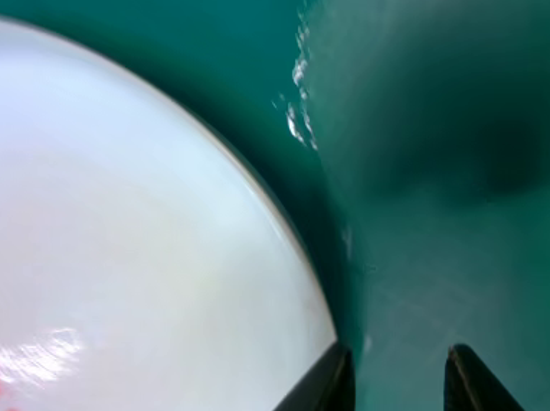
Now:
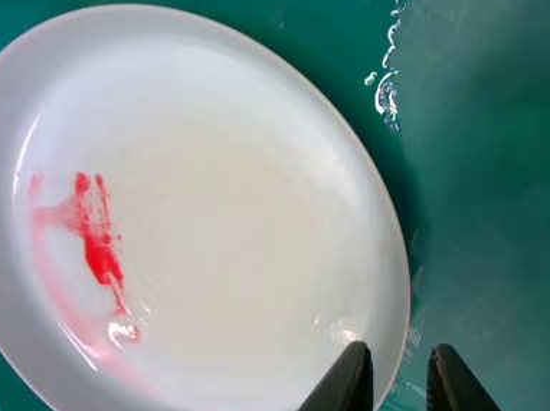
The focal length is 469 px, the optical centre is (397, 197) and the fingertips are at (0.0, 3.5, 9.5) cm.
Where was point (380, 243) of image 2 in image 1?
[305, 300]
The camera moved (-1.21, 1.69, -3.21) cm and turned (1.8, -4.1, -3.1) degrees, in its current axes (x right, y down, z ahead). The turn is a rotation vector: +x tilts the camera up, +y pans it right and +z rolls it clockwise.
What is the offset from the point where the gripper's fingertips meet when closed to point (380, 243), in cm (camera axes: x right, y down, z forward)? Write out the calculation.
Match in image 1: (305, 300)
Lens distortion: small
Without the rotation = (305, 300) rotated by (-1.8, 4.1, 3.1) degrees = (333, 310)
Parallax in y = 310 - 243 = 67 px
Pixels from centre = 310 - 197 = 113 px
Depth = (focal length × move down - pixels from centre × move ahead) / parallax = (469 × 1.69 - 113 × (-3.21)) / 67 = (792.61 - (-362.73)) / 67 = 1155.34 / 67 = 17.2 cm
Right of the camera = (x - centre x) × depth / focal length = (380 - 397) × 17.2 / 469 = -0.6 cm
Down from the camera = (y - centre y) × depth / focal length = (243 - 197) × 17.2 / 469 = 1.7 cm
From the fingertips = (right, down, depth) - fingertips = (-0.6, 1.7, 17.2) - (0.0, 3.5, 9.5) = (-0.6, -1.8, 7.7) cm
Between the fingers? no
